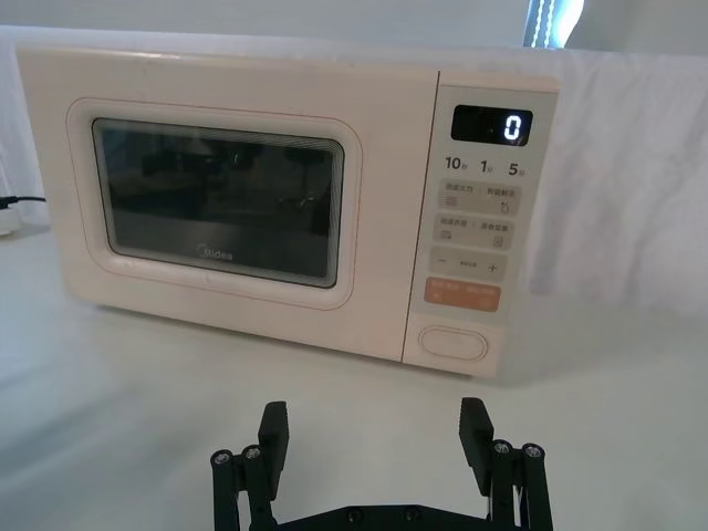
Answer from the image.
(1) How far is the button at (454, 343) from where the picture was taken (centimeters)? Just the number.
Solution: 37.0
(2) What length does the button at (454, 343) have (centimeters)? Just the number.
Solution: 5.8
